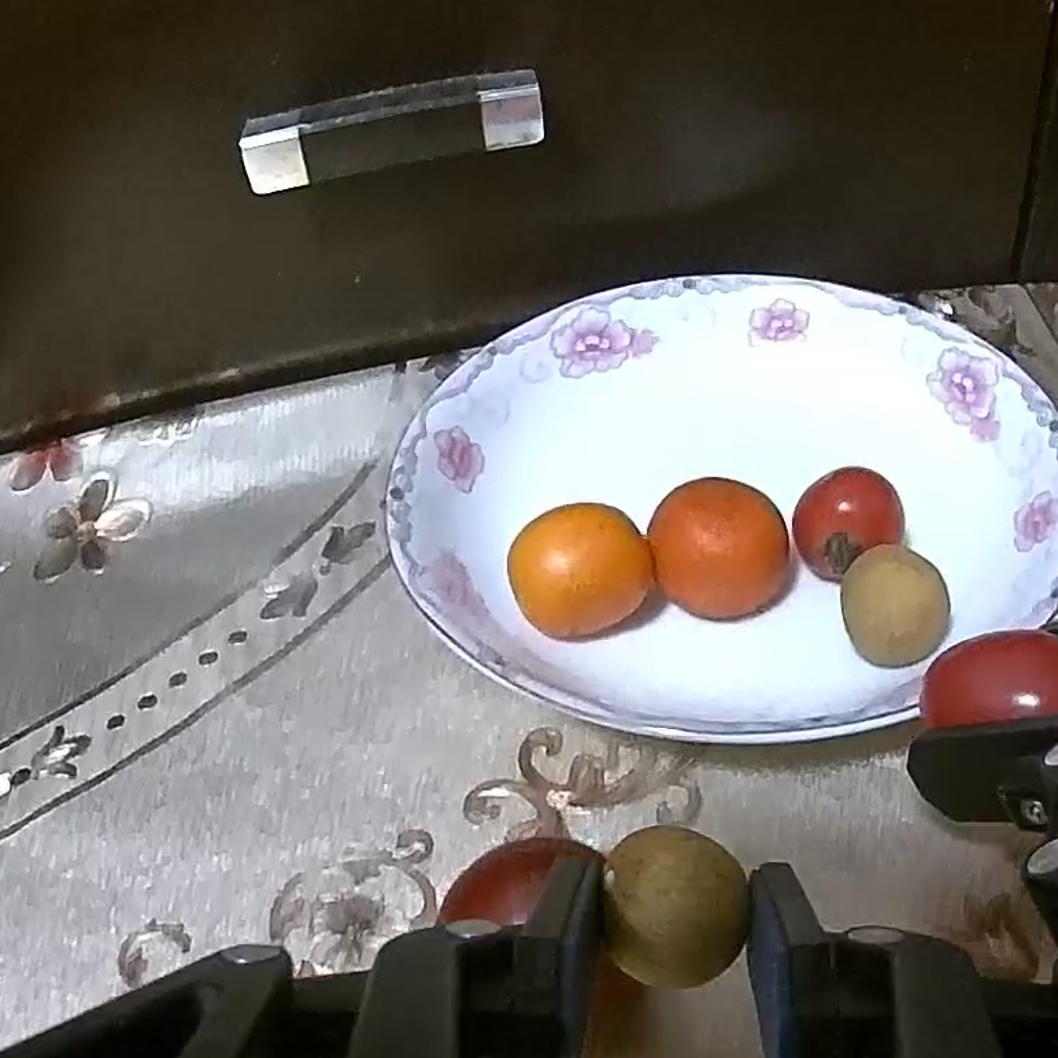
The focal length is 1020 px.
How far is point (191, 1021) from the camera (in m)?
0.084
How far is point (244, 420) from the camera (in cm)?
31.7
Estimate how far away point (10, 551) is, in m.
0.286
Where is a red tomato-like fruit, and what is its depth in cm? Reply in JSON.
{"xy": [1013, 674], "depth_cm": 17.4}
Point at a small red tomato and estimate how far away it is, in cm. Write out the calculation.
Position in the image: (846, 514)
Edges: (797, 549), (893, 490)
Size in pixels = √((893 − 797)² + (549 − 490)²) = 113 px
Real size ≈ 2.9 cm
Depth = focal length × real size / size in pixels = 1020 × 2.9 / 113 = 26.2 cm
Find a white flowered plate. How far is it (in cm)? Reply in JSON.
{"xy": [640, 389], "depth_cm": 31.1}
